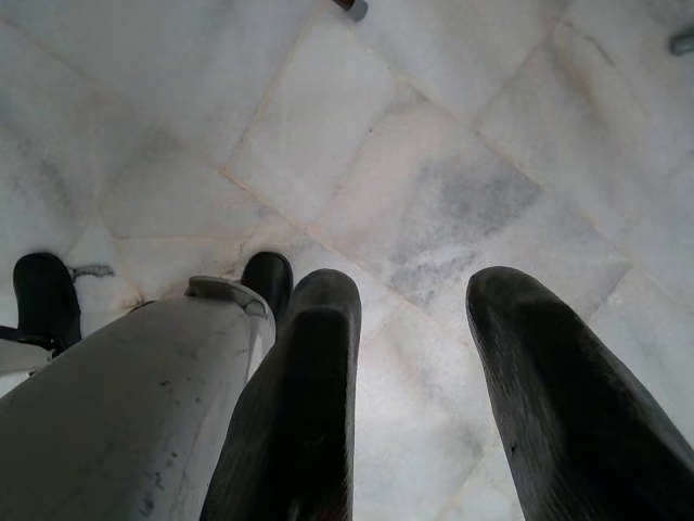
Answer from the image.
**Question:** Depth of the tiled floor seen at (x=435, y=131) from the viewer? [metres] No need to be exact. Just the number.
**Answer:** 0.63

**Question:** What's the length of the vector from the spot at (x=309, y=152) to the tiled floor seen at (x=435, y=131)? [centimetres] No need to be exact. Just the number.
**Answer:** 18

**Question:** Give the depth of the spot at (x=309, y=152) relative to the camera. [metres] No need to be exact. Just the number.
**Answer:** 0.62

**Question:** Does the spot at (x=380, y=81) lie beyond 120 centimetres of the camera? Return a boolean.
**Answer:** false

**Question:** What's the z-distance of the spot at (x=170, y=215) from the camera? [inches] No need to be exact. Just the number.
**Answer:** 24

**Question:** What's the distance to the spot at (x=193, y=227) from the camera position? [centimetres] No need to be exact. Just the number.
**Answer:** 61

